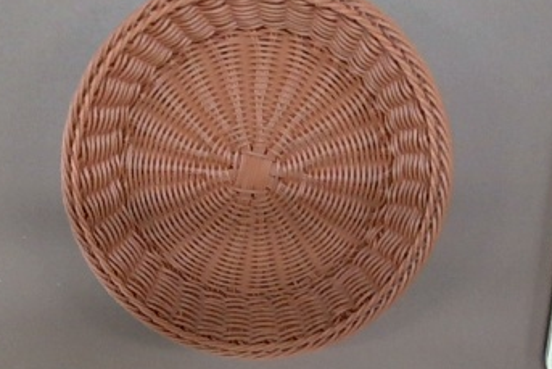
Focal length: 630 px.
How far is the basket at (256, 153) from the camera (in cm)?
46.9
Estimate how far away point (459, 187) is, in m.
0.52
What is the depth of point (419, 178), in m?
0.48
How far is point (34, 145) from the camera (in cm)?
52.0
